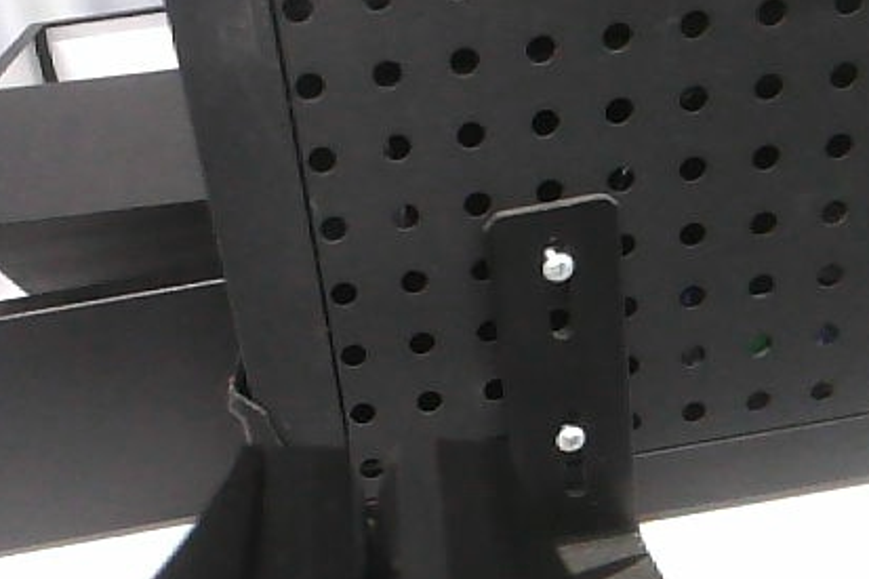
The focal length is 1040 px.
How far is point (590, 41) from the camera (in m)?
0.213
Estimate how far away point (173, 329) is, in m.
0.265
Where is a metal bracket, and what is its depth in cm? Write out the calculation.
Location: (552, 251)
Edges: (502, 374), (625, 363)
Apparent size = √((625 - 502)² + (374 - 363)²) = 123 px
True size ≈ 2.9 cm
Depth = focal length × true size / apparent size = 1040 × 2.9 / 123 = 24.5 cm
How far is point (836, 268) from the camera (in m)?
0.242
